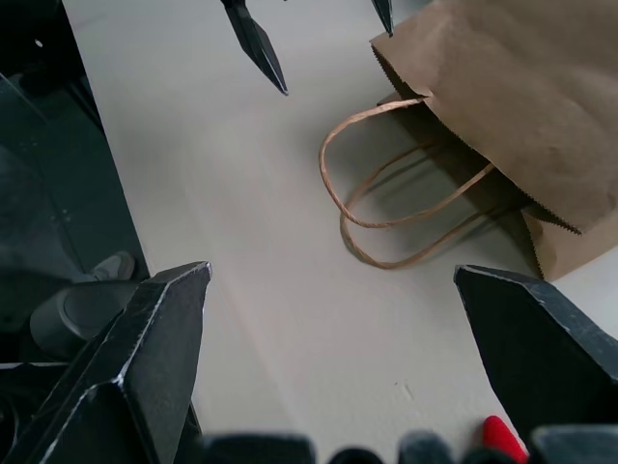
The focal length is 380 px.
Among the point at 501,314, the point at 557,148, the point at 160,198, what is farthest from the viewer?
the point at 160,198

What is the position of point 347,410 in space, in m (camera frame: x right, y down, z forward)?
(0.024, 0.099, 0.211)

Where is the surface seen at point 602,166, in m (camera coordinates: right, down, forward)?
(0.149, -0.033, 0.189)

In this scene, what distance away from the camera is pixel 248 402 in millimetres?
220

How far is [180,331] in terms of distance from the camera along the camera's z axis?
0.08 m

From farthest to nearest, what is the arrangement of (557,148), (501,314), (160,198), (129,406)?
(160,198) → (557,148) → (501,314) → (129,406)

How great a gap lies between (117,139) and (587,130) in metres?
0.36

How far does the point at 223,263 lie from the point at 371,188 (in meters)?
0.12

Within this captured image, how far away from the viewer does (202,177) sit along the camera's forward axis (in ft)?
1.04

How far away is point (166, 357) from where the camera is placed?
0.229ft

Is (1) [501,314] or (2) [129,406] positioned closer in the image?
(2) [129,406]

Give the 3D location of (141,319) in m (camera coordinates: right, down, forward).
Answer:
(-0.028, 0.015, 0.066)

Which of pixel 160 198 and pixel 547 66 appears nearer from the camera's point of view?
pixel 547 66

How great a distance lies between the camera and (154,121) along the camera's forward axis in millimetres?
361

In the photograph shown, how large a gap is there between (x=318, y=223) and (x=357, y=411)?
4.96 inches

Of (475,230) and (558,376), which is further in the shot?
(475,230)

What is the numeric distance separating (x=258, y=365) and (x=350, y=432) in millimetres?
64

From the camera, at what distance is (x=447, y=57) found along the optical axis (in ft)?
0.84

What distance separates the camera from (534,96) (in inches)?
8.70

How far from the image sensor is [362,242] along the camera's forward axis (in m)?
0.26

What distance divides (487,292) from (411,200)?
0.19m

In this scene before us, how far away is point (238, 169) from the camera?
31.4 cm

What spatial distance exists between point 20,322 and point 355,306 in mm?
387
